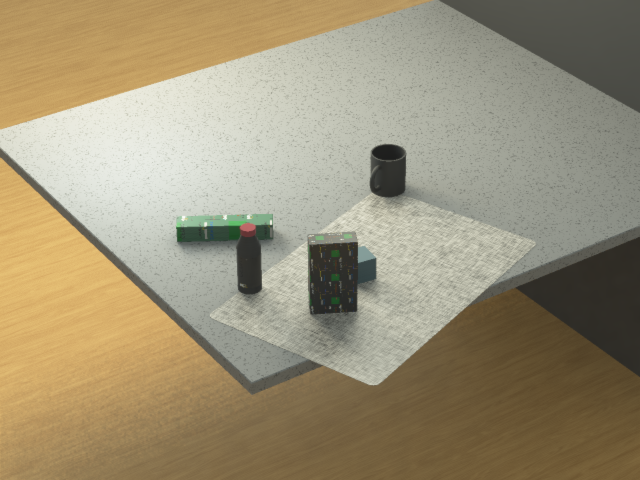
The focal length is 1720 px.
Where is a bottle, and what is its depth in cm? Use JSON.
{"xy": [249, 260], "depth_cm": 333.1}
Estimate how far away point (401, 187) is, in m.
3.69
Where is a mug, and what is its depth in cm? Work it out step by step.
Position in the image: (388, 170)
Edges: (388, 144), (388, 196)
Size in the image = 196 − 144 = 52 px
True size ≈ 11.6 cm
Distance from the camera = focal length × true size ÷ size in the image = 1720 × 11.6 ÷ 52 = 383.7 cm
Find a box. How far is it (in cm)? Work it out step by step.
Position in the image: (333, 273)
Edges: (308, 273), (357, 273)
Size in the image = 357 − 308 = 49 px
True size ≈ 9.4 cm
Distance from the camera = focal length × true size ÷ size in the image = 1720 × 9.4 ÷ 49 = 330.0 cm
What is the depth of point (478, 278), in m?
3.42
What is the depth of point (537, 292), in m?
4.57
